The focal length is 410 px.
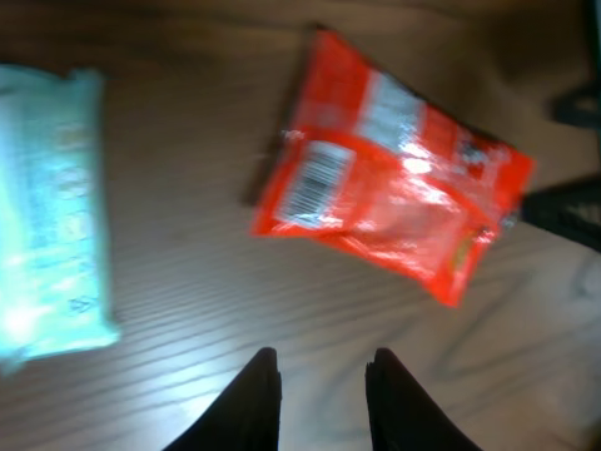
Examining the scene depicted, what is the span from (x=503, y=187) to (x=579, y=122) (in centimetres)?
5.6

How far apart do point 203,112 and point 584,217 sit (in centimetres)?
18.9

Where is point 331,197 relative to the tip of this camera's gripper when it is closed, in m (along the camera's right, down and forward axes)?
(0.012, -0.048, 0.117)

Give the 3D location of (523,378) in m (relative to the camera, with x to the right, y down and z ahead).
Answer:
(0.178, 0.122, 0.313)

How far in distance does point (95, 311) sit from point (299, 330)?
11.0 centimetres

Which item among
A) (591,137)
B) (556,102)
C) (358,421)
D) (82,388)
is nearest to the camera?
(82,388)

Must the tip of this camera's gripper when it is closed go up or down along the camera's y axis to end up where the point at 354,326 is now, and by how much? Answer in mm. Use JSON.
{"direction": "down", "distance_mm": 30}

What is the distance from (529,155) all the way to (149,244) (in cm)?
26.0

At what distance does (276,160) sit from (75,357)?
0.142m

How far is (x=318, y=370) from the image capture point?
251 mm

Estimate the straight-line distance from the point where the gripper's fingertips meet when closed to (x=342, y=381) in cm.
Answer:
17.7

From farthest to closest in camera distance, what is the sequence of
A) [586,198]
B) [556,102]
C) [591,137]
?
[591,137]
[556,102]
[586,198]

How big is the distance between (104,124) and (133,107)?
16mm

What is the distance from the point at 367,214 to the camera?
0.219 metres

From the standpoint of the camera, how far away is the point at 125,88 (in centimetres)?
19.8

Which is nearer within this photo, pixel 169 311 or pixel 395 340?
pixel 169 311

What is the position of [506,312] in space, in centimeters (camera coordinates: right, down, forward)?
(15.5, 6.5, 29.7)

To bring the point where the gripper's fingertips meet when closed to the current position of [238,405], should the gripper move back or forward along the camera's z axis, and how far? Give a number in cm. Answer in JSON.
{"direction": "back", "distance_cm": 2.9}

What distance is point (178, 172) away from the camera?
0.210 metres

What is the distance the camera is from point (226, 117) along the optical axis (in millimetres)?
214

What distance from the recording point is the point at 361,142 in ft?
0.695

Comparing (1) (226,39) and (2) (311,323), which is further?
(2) (311,323)

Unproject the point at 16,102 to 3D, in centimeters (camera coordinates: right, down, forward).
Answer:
(-11.5, -5.0, 16.9)

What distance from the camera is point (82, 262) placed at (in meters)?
0.187

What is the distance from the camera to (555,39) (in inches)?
11.06

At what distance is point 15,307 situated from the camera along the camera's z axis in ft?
0.576
